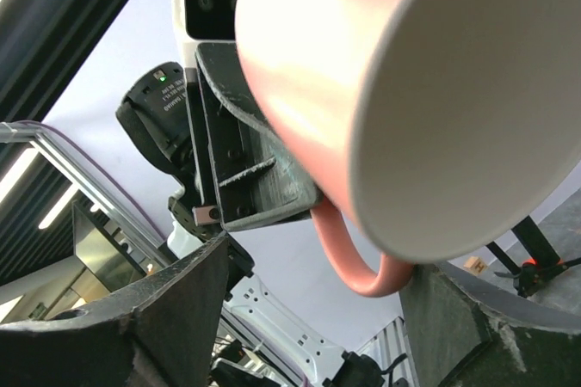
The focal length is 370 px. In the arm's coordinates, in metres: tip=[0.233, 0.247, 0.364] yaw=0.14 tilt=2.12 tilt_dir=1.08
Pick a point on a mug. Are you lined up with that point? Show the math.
Mug: at (363, 64)
Spot straight below the gripper: (311, 243)
Offset right in the picture ~ 0.037 m
Offset up in the picture ~ -0.090 m, after correcting for the viewing angle (in raw pixels, the point is above the landing spot)
Picture right, in the arm's axes = (cos(yaw), sin(yaw)) = (cos(0.14), sin(0.14)) = (0.990, 0.140)
Picture up, in the arm's axes = (-sin(yaw), cos(yaw)) = (-0.140, 0.990)
Move = offset right * picture right + offset up * picture up = 0.037 * (0.990, 0.140) + (-0.090) * (-0.140, 0.990) = (0.049, -0.084) m
Target = tip + move = (0.233, 0.247) + (0.049, -0.084) = (0.282, 0.163) m
Distance to move = sqrt(0.049**2 + (-0.084)**2) = 0.097 m
Lined up (within 0.02 m)? 0.097 >= 0.02, so no
